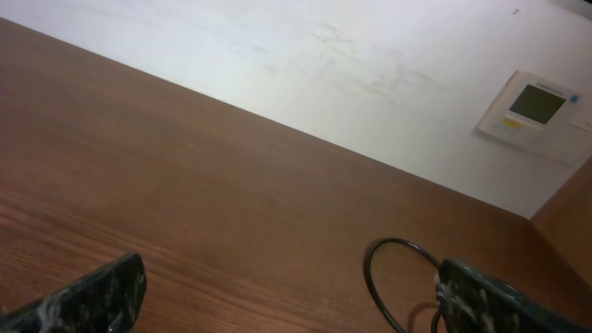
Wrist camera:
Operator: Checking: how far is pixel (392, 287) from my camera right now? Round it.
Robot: 35 cm
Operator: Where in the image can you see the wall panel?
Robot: (531, 105)
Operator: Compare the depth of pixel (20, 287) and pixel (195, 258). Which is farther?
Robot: pixel (195, 258)
